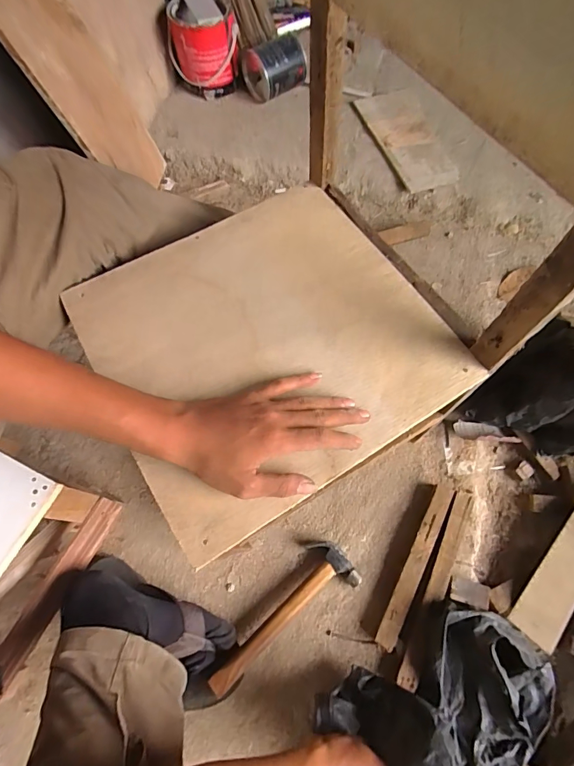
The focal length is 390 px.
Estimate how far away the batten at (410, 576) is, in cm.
61.0
